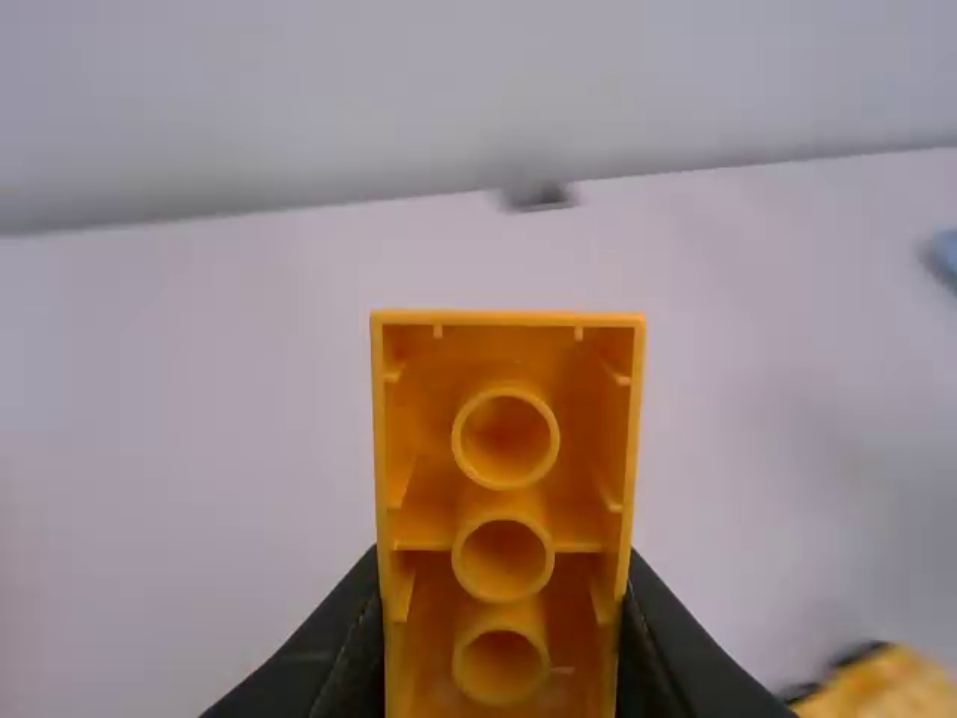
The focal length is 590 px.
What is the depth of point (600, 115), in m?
0.481
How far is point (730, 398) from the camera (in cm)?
38.2
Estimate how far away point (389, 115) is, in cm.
40.5
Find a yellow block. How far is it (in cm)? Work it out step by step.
Position in the image: (503, 353)
Opposite edges: (376, 513), (633, 513)
Span in pixels = 633 - 376 = 257 px
Real span ≈ 3.4 cm
Depth = focal length * real span / span in pixels = 590 * 3.4 / 257 = 7.8 cm
